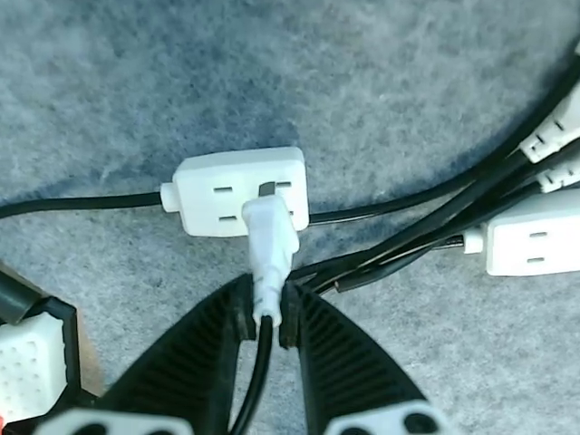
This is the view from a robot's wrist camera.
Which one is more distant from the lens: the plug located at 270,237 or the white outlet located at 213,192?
The white outlet

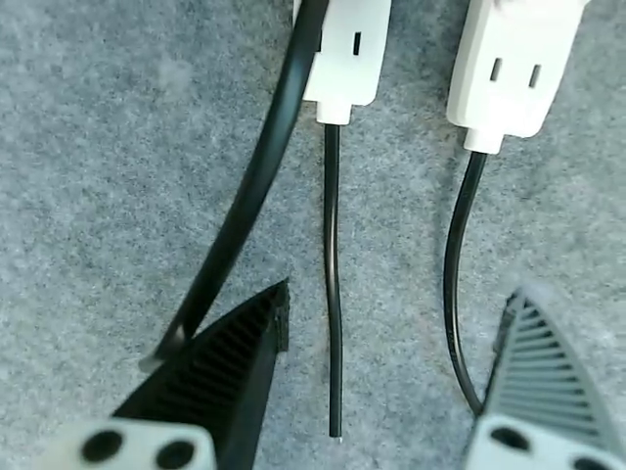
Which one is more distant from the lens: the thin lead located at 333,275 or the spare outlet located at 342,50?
The thin lead

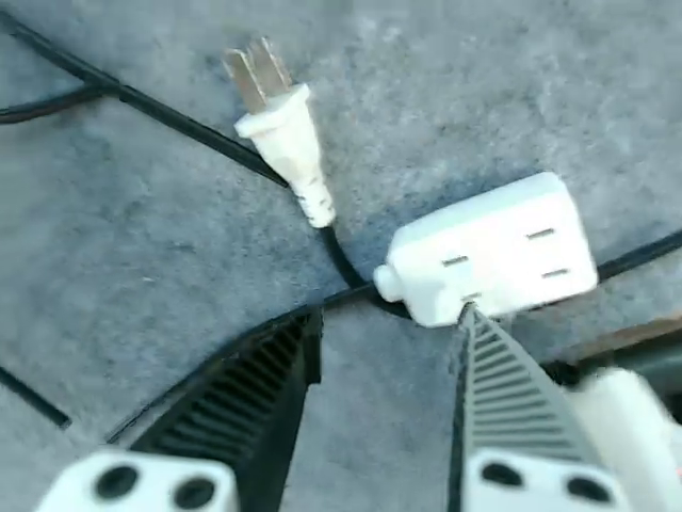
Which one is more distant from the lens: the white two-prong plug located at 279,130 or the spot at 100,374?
The spot at 100,374

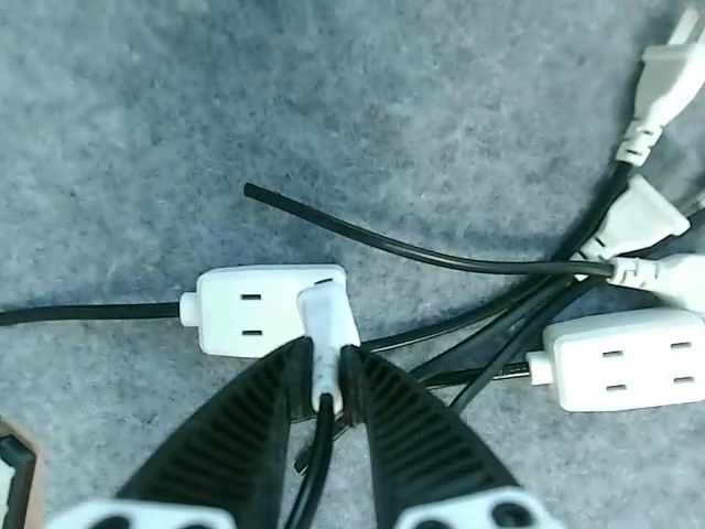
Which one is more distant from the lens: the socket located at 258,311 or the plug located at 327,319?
The socket

